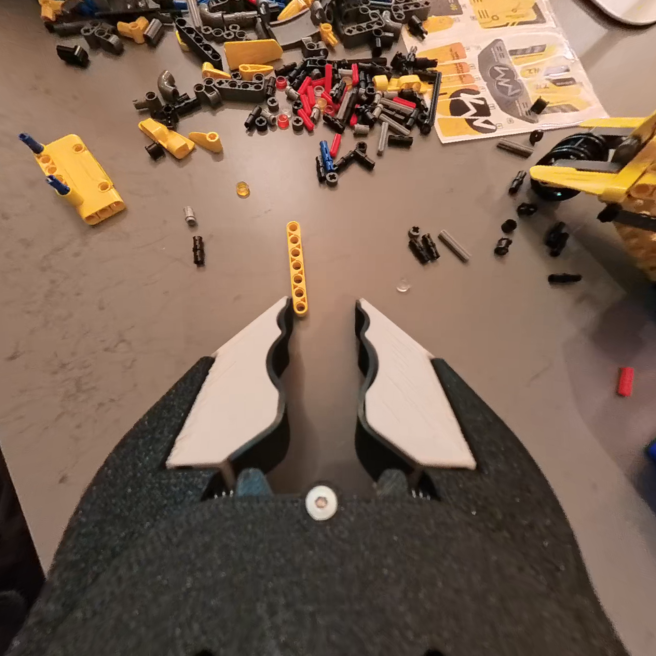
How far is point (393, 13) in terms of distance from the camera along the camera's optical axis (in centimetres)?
20.2

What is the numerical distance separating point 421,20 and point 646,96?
177 mm

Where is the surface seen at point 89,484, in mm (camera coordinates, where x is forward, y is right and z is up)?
(129, -112, -73)

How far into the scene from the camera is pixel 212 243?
162 millimetres

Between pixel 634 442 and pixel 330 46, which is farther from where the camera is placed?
pixel 330 46

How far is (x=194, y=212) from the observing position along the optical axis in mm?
166

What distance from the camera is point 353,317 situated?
156 mm

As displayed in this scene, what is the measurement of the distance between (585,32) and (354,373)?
12.90 inches

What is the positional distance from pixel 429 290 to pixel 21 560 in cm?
34.2

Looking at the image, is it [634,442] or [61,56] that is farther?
[61,56]

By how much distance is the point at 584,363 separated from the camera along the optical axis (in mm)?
155

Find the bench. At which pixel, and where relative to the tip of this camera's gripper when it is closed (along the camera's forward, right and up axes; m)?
[106,319], offset (-0.004, -0.119, -0.010)

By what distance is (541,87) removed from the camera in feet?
0.66

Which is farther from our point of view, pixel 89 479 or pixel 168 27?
pixel 168 27

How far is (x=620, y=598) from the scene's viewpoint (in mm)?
129

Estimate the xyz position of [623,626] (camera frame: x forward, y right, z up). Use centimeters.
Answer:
(12.6, 13.5, -13.7)

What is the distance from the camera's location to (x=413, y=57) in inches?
7.77

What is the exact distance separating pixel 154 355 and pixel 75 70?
20.8 centimetres
